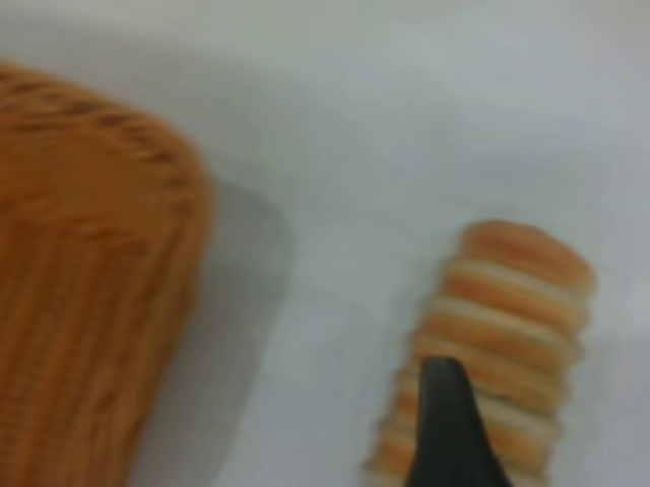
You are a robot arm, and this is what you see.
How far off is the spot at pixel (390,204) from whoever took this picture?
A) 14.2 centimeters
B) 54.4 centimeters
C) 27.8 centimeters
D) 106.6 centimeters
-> C
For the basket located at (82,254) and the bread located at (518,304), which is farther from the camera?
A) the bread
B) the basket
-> B
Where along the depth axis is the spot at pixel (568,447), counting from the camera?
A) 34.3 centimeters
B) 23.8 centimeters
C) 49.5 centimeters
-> B
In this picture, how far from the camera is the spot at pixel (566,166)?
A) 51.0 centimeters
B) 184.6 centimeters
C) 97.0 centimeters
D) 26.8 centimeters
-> D
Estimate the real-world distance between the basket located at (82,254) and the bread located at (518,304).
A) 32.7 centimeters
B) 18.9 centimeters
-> B
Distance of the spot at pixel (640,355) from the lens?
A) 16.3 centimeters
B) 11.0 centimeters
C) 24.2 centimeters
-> C
